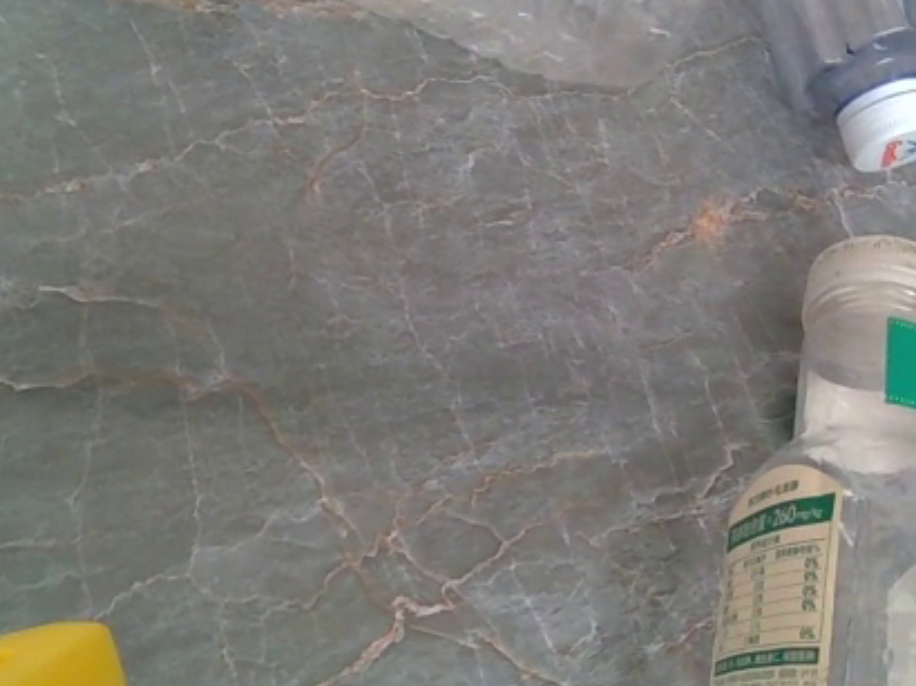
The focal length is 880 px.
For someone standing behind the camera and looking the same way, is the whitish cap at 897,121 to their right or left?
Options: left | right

right

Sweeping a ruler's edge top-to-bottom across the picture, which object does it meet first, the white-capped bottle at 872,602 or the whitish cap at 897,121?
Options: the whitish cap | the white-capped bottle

the whitish cap

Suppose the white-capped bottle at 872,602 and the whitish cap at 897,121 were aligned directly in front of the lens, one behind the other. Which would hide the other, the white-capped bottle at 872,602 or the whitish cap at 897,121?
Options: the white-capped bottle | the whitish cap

the white-capped bottle

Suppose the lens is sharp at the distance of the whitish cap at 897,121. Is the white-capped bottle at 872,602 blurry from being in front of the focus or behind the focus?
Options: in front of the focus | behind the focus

in front of the focus

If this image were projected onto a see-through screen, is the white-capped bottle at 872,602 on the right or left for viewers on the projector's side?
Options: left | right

right

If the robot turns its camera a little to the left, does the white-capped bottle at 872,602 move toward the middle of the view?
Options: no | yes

no

